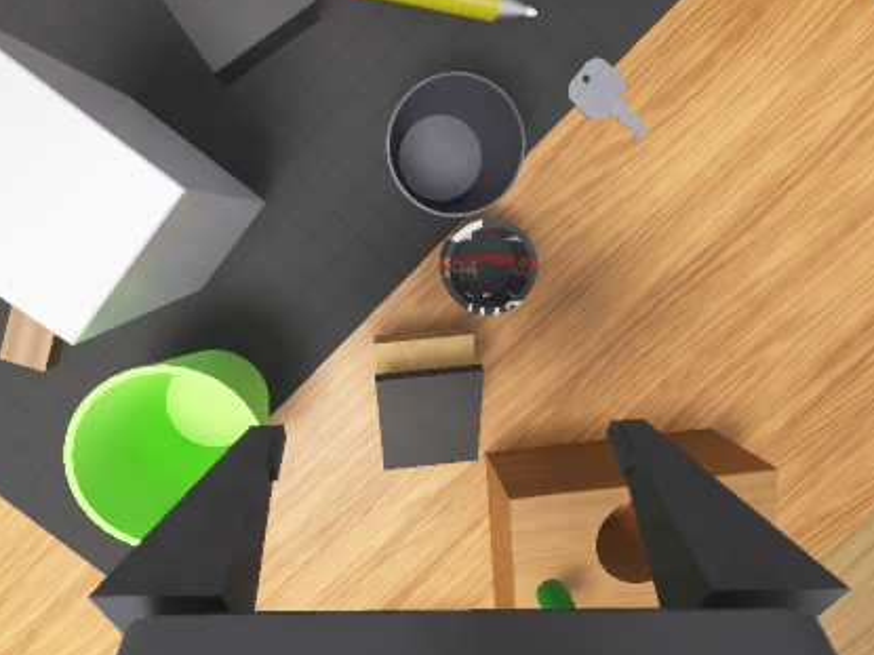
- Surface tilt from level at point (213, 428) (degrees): 0
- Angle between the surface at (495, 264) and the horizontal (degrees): 0
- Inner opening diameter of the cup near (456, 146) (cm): 5.8
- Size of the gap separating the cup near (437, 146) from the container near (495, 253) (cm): 0.7
